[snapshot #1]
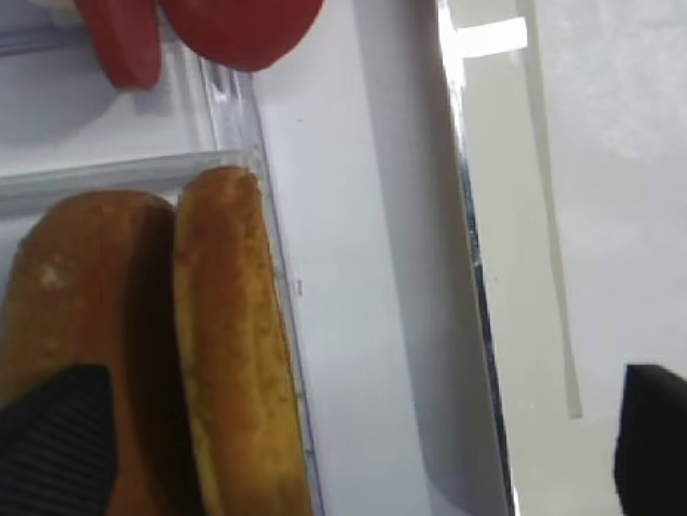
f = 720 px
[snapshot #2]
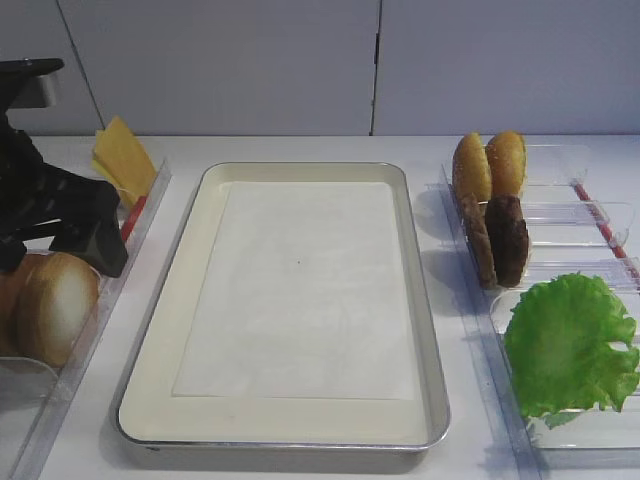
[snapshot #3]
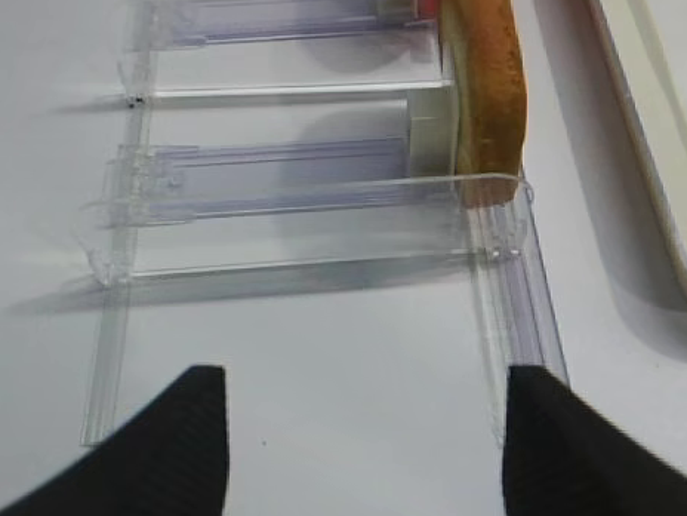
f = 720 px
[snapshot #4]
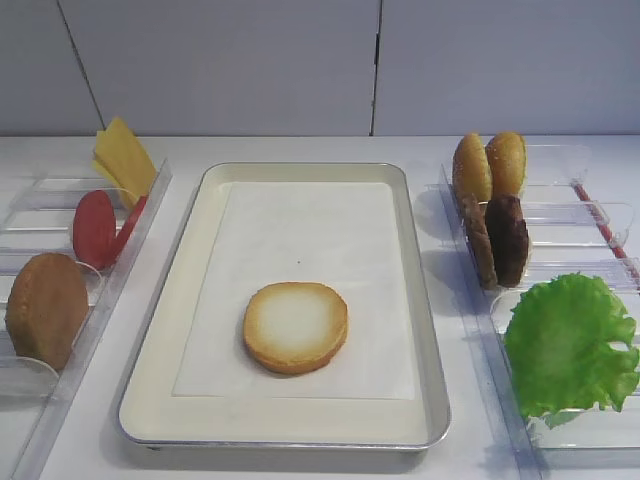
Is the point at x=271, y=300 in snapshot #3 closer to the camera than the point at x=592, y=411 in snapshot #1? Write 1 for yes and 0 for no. 0
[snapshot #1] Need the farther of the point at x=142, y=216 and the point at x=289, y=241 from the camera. point at x=289, y=241
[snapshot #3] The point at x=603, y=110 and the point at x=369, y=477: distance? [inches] 8.2
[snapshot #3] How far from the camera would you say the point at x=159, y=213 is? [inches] 13.2
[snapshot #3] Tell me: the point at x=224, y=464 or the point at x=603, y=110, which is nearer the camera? point at x=224, y=464
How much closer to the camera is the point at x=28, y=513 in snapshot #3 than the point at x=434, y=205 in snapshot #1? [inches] 6.1
